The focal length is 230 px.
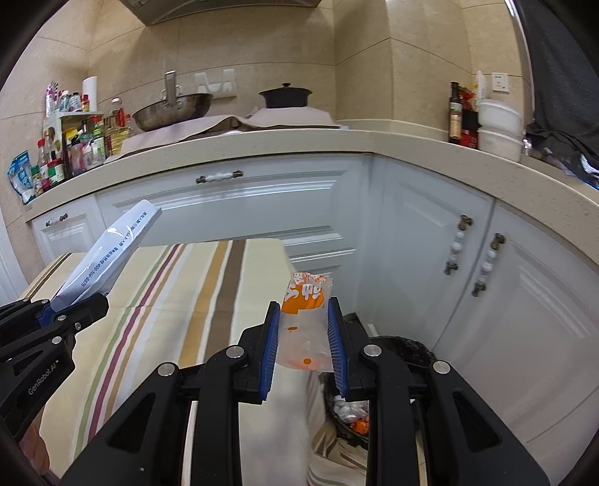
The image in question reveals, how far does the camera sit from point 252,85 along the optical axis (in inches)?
33.55

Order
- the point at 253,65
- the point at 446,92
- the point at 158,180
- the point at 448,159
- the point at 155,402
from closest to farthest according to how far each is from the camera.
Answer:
the point at 155,402, the point at 448,159, the point at 158,180, the point at 446,92, the point at 253,65

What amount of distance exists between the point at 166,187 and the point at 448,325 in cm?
74.1

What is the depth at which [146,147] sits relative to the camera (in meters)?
0.525

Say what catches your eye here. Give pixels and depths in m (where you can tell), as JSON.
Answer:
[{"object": "white cabinets", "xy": [431, 243], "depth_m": 0.435}, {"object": "clear-and-orange wrapper", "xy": [305, 310]}, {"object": "desk", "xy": [187, 299], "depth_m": 0.310}, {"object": "bin", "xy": [404, 348], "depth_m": 0.487}]

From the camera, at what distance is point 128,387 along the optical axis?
17.0 centimetres

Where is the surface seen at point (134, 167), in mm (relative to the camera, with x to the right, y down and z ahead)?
(-420, -208, 431)

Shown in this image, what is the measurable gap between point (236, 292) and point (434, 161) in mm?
412

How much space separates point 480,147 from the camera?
553mm

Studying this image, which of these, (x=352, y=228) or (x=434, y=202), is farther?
(x=352, y=228)

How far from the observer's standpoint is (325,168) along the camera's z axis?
58.6 centimetres

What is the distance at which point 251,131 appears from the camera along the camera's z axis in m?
0.505

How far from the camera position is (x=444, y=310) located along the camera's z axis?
40.9cm

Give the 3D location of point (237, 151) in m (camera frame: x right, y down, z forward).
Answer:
(-0.154, -0.236, 0.491)

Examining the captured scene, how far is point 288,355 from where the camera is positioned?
0.353ft

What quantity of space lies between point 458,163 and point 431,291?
0.282 metres

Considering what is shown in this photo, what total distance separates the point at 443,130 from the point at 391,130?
264mm

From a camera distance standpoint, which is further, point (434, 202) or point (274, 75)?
point (274, 75)
